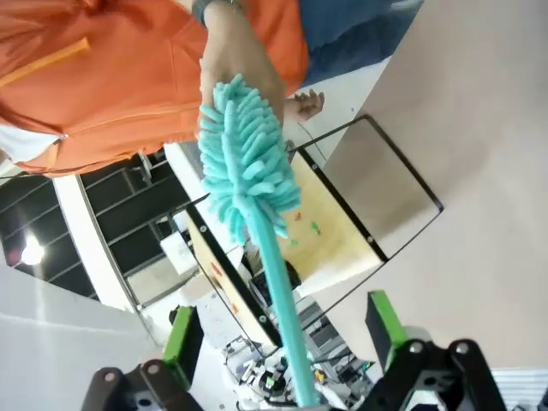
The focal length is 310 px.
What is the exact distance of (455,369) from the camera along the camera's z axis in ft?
0.28

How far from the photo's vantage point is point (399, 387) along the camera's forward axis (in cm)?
8.3

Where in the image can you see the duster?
(248, 170)

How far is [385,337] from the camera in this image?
0.12 metres

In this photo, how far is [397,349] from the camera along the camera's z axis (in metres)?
0.10
